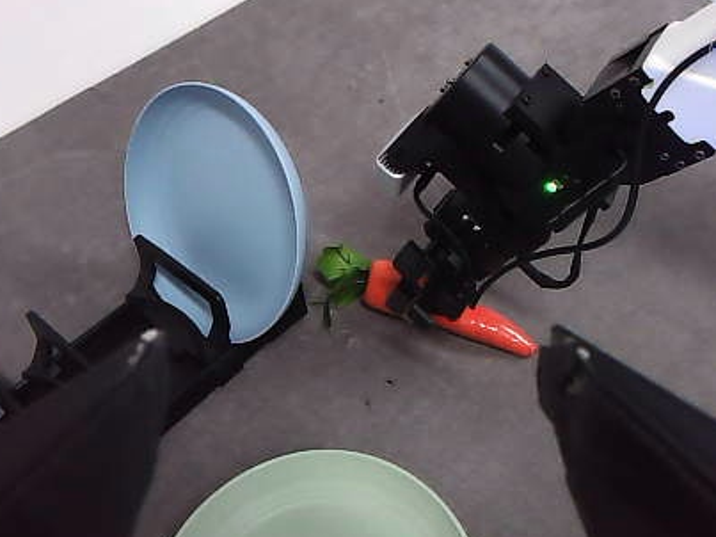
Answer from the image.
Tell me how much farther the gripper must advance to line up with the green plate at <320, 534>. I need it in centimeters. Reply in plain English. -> For the fingertips to be even with the green plate at <320, 534>, the arm must advance 29.0 cm.
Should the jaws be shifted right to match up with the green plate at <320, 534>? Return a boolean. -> False
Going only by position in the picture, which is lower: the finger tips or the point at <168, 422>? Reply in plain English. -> In the picture, the point at <168, 422> appears lower than the finger tips.
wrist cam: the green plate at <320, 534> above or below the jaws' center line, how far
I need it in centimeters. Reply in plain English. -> The TCP, moving up or down in the tool frame to center on the green plate at <320, 534>, needs to go 31.1 cm down.
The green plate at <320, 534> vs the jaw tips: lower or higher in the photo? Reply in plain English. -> The green plate at <320, 534> is lower in the photo.
